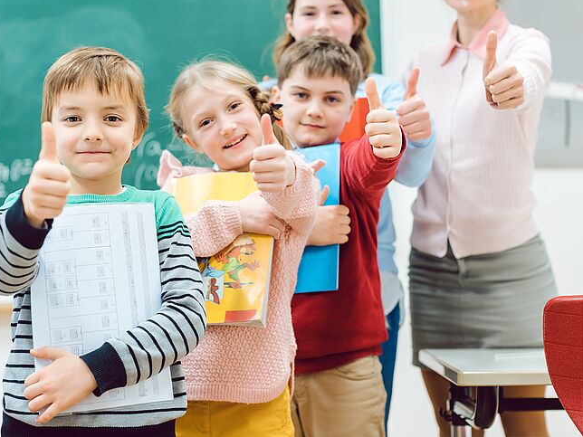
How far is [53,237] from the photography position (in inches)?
39.2

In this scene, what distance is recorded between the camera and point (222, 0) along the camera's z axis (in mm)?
2709

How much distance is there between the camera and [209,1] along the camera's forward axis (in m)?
2.71

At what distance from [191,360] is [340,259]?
1.35 feet

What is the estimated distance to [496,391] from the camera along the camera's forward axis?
1.49 m

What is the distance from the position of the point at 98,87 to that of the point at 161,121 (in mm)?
1682

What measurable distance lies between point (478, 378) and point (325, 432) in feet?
1.11

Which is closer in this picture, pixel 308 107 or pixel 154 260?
pixel 154 260

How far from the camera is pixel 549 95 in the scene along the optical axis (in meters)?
2.82

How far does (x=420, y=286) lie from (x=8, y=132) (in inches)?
65.1

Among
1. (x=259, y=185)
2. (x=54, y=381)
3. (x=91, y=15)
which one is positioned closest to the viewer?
(x=54, y=381)

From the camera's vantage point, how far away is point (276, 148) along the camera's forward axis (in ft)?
3.74

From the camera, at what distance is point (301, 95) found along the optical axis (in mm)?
1546

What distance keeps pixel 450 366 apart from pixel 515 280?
1.76ft

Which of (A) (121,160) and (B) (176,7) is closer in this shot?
(A) (121,160)

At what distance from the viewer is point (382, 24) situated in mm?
2776

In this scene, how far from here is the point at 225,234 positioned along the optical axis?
4.13 feet

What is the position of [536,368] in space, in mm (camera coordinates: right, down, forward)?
(500, 307, 1436)

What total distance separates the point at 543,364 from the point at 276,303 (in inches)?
24.5

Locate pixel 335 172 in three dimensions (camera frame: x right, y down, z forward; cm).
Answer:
(9, -10, 149)

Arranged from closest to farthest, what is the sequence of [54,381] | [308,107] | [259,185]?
[54,381], [259,185], [308,107]

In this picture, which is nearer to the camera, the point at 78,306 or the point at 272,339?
the point at 78,306

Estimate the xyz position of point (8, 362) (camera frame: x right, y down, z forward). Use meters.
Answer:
(-0.41, 0.21, 0.99)
